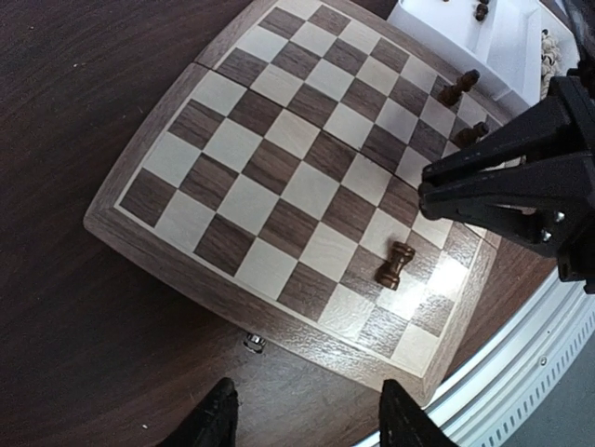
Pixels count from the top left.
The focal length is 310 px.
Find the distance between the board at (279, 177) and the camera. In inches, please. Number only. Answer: 8.1
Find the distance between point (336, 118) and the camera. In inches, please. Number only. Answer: 8.5
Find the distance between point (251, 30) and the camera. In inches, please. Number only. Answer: 8.4
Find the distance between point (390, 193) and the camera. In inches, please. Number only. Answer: 8.6
